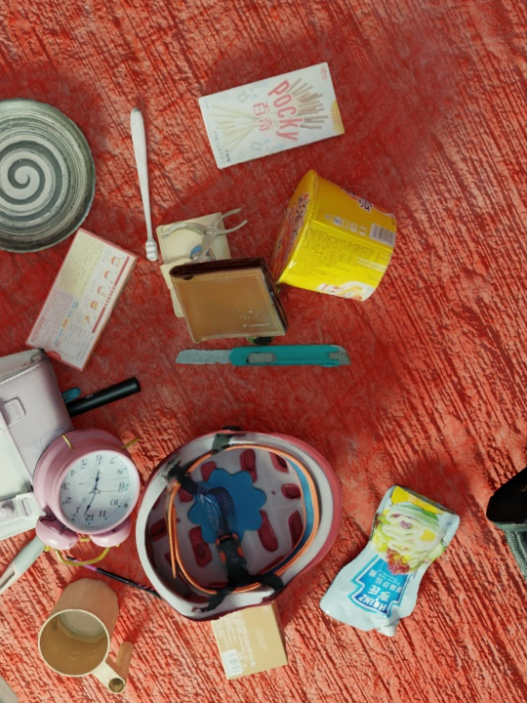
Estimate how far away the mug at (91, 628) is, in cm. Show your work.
Edges: (105, 582), (105, 687)
Real span ≈ 12.8 cm
Span in pixels = 687 - 582 = 105 px
Focal length ≈ 900 px
Depth = focal length * real span / span in pixels = 900 * 12.8 / 105 = 109.7 cm
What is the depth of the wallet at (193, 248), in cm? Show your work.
Edges: (182, 220), (182, 317)
Real span ≈ 11.6 cm
Span in pixels = 317 - 220 = 97 px
Depth = focal length * real span / span in pixels = 900 * 11.6 / 97 = 107.6 cm
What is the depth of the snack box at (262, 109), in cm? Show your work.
Edges: (206, 134), (336, 98)
Real span ≈ 15.8 cm
Span in pixels = sqrt((336 - 206)^2 + (134 - 98)^2) = 135 px
Depth = focal length * real span / span in pixels = 900 * 15.8 / 135 = 105.3 cm
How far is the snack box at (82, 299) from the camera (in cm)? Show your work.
Edges: (109, 241), (52, 357)
Real span ≈ 15.5 cm
Span in pixels = sqrt((109 - 52)^2 + (357 - 241)^2) = 129 px
Depth = focal length * real span / span in pixels = 900 * 15.5 / 129 = 108.1 cm
